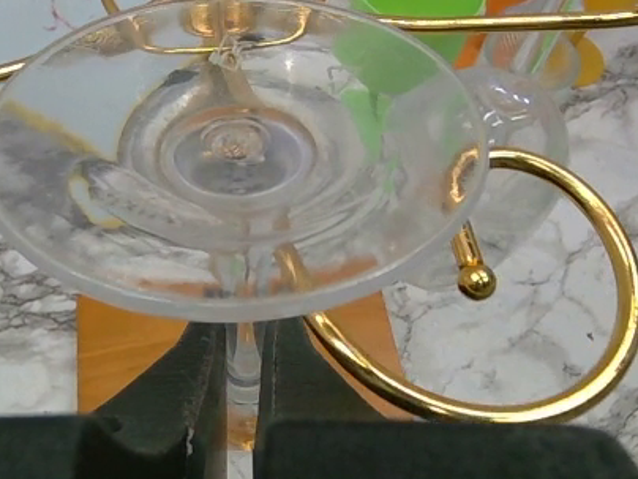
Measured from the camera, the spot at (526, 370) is 0.449 m away.
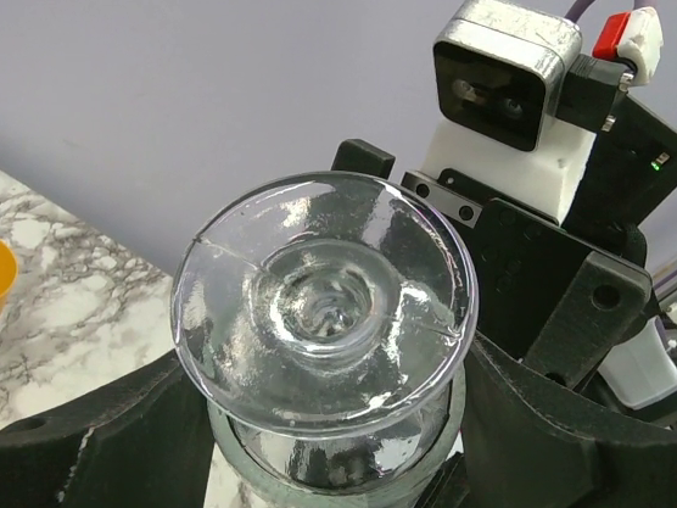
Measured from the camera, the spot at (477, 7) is 0.154 m away.
